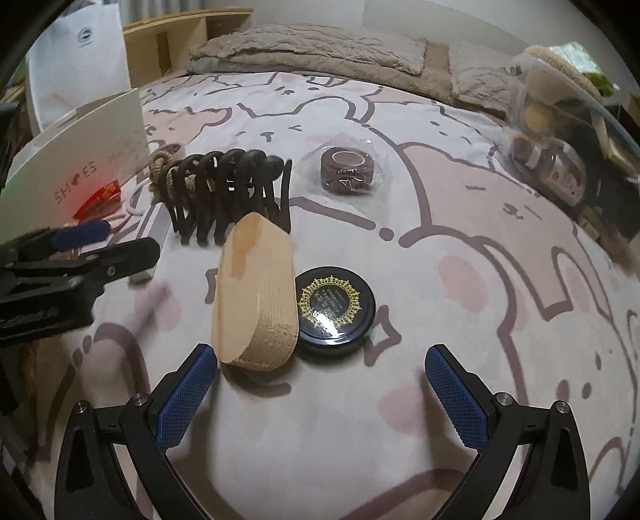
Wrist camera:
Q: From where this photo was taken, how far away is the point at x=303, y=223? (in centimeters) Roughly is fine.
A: 18
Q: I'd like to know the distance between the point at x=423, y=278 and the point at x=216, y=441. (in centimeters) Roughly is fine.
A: 16
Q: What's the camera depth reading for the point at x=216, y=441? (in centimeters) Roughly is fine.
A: 9
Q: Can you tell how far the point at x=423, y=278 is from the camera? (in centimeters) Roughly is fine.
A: 16
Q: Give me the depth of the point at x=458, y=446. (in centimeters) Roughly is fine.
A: 9
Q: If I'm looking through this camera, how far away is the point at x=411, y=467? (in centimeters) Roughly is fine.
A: 9
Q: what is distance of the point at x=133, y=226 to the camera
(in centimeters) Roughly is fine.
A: 18
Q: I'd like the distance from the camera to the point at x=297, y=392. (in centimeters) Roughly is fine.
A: 11
